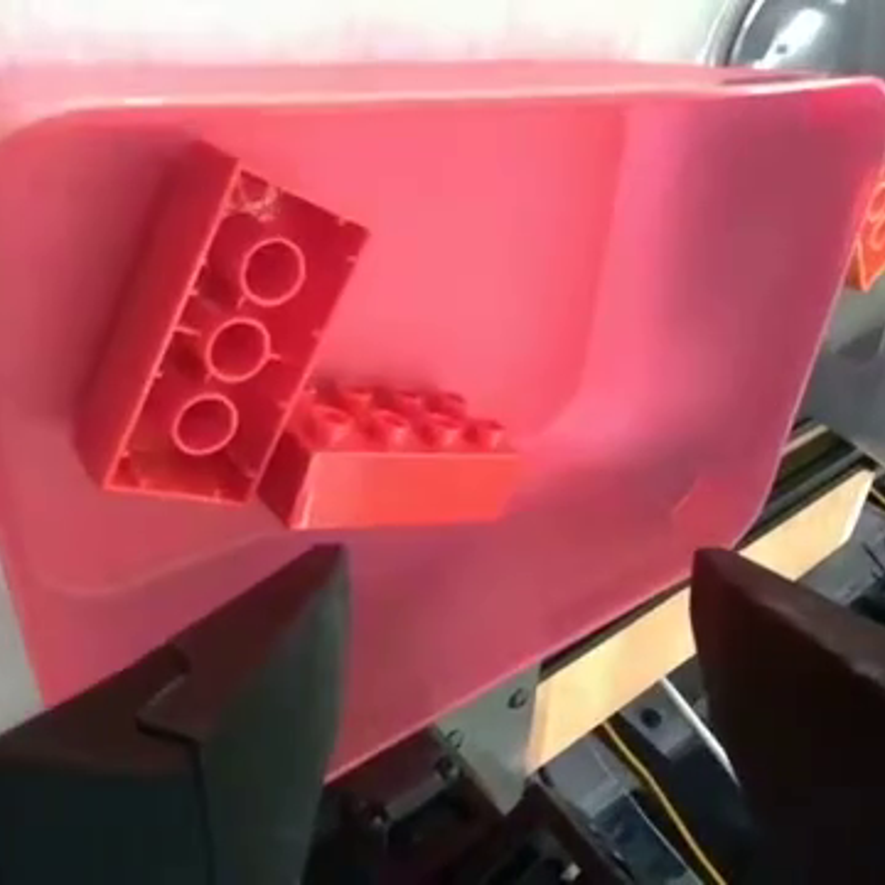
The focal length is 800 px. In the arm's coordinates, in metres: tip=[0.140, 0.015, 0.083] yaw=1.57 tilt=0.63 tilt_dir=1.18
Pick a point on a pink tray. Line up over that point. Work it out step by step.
Pink tray: at (655, 296)
Where the gripper would land: (300, 362)
Error right in the picture ~ 0.123 m
Error up in the picture ~ -0.021 m, after correcting for the viewing angle (in raw pixels, the point is above the landing spot)
Picture right, in the arm's axes = (cos(yaw), sin(yaw)) = (cos(1.57), sin(1.57)) = (0.001, 1.000)
Picture up, in the arm's axes = (-sin(yaw), cos(yaw)) = (-1.000, 0.001)
Move = error right * picture right + error up * picture up = 0.123 * (0.001, 1.000) + (-0.021) * (-1.000, 0.001) = (0.021, 0.123) m
New position = tip + move = (0.140, 0.015) + (0.021, 0.123) = (0.161, 0.138) m
Distance to move = sqrt(0.021**2 + 0.123**2) = 0.125 m
Already lined up (within 0.02 m)? 0.125 >= 0.02, so no
